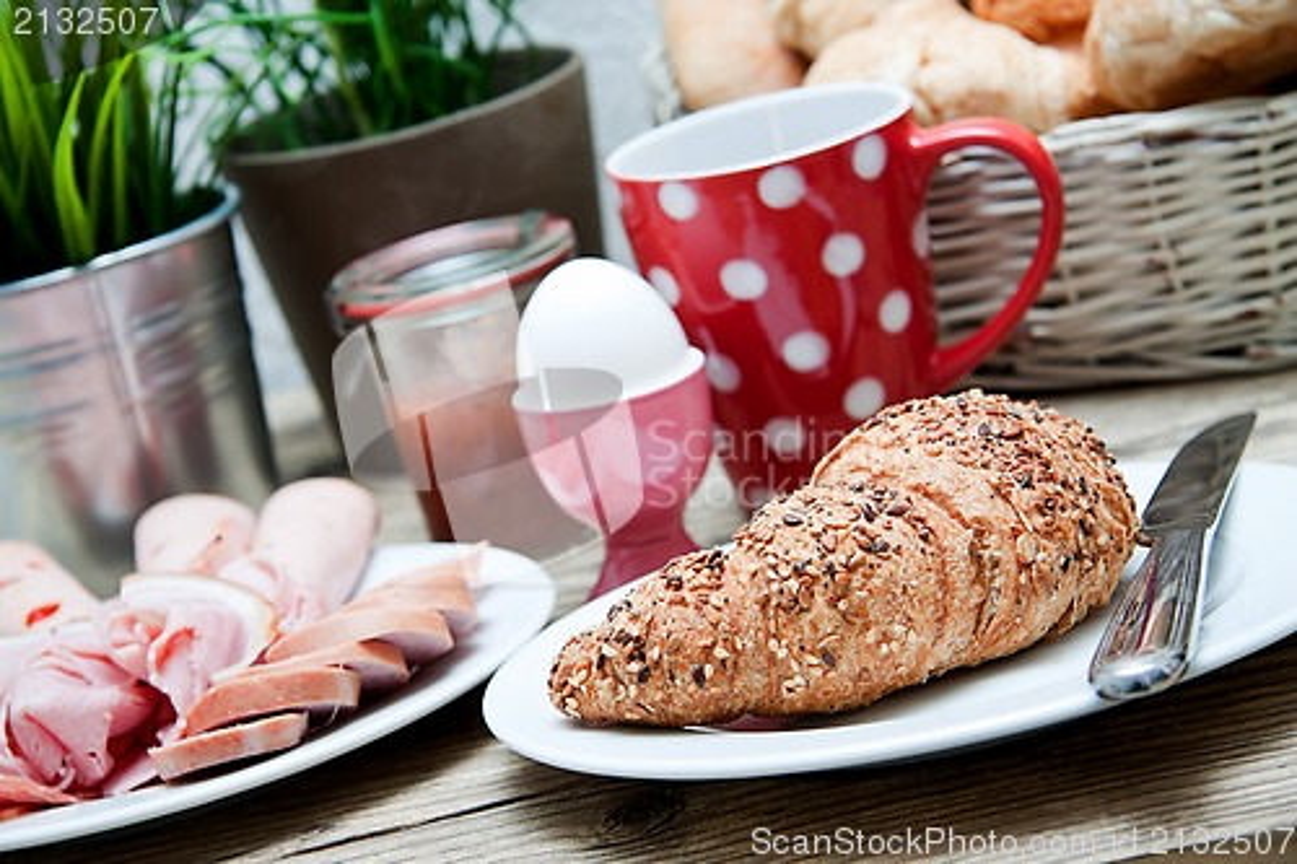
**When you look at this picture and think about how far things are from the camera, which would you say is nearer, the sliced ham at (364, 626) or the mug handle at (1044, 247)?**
sliced ham

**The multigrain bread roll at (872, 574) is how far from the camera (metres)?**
0.589

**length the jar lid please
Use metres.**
0.074

